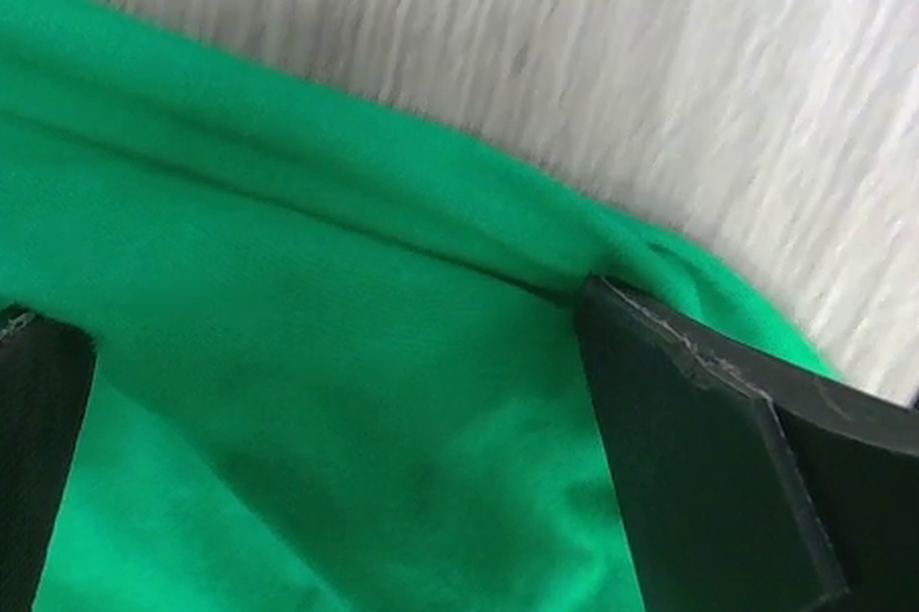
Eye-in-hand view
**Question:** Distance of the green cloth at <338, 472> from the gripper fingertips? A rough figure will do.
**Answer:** Approximately 4cm.

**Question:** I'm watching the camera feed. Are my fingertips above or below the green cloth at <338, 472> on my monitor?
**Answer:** Above.

